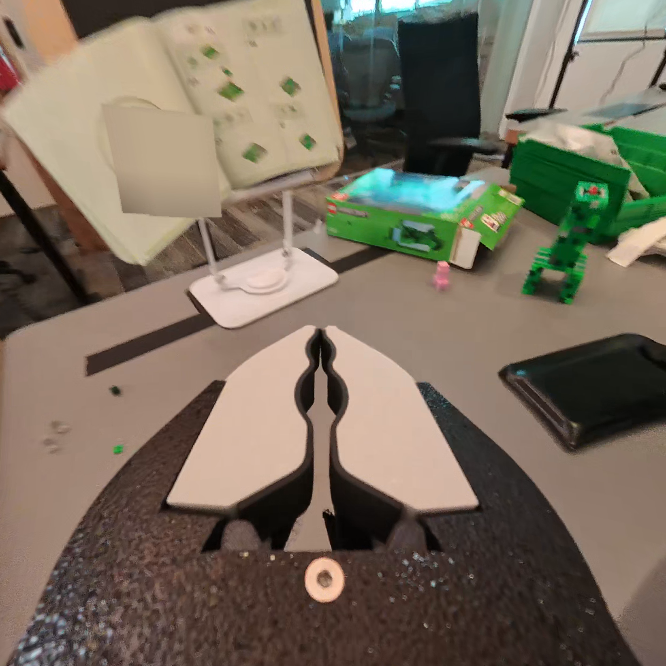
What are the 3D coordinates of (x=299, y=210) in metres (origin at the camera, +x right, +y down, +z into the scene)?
(-0.265, -0.950, 2.610)

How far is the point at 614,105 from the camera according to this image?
3.631 feet

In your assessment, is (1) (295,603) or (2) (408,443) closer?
(1) (295,603)

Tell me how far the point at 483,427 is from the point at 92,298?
2092 millimetres

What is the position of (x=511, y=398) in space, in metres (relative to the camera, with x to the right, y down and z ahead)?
(0.203, 0.076, 0.377)

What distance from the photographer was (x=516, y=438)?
33.8cm

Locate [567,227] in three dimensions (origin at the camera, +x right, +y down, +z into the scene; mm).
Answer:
(307, -136, 450)

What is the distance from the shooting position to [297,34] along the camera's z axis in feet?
1.467

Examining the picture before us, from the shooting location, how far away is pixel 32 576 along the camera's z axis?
0.823ft

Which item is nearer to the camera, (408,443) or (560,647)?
(560,647)

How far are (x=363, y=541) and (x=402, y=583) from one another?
10.23 inches

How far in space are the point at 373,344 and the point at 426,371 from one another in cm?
8.1

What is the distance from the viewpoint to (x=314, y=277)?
58.4 cm

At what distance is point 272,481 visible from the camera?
0.215 ft

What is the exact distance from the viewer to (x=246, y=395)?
8.9cm

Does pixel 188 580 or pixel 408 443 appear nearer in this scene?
pixel 188 580

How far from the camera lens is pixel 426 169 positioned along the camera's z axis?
4.242 feet

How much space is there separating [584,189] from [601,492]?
374 mm

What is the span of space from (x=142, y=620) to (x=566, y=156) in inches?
32.86

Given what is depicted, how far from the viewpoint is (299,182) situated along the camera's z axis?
48.4cm

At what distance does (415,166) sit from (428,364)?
3.692ft
